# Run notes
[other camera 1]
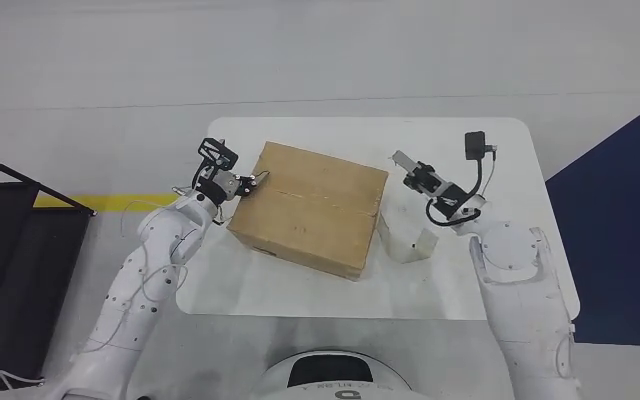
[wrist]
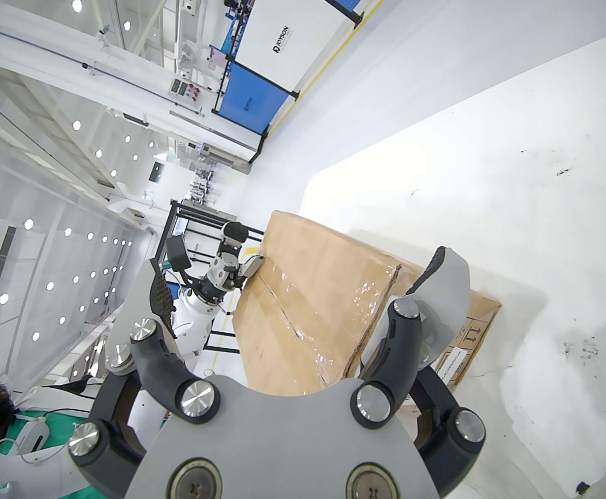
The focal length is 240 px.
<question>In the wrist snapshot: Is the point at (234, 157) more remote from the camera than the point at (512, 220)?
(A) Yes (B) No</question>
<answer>(A) Yes</answer>
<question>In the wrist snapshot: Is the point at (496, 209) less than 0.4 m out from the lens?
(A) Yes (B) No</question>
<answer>(A) Yes</answer>
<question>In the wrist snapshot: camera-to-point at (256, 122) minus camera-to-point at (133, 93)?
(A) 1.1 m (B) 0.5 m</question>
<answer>(A) 1.1 m</answer>
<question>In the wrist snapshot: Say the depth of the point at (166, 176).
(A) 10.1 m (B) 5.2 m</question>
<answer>(B) 5.2 m</answer>
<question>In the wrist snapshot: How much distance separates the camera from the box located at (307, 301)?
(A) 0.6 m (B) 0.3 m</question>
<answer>(B) 0.3 m</answer>
